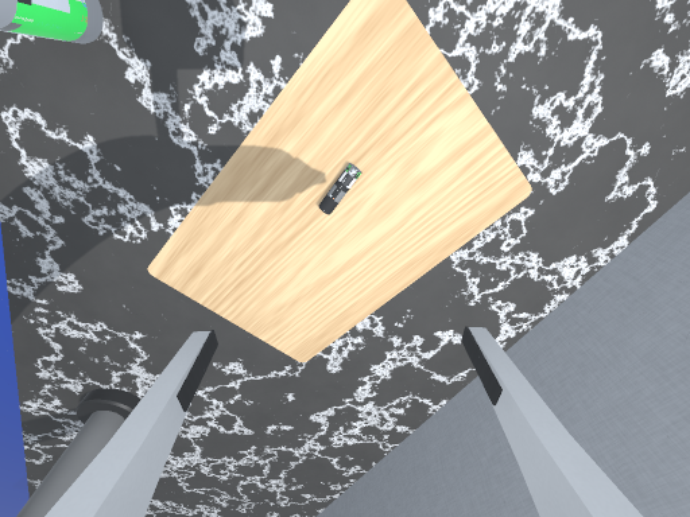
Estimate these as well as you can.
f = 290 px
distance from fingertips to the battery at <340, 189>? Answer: 182 mm
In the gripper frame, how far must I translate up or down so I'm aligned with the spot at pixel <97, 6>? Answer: up 125 mm
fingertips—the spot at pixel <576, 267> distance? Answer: 352 mm
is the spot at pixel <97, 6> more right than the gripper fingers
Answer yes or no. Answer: no
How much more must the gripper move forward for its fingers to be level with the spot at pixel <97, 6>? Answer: 191 mm
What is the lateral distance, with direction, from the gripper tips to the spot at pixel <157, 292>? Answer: left 213 mm
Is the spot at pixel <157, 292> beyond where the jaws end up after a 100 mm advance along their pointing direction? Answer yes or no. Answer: yes
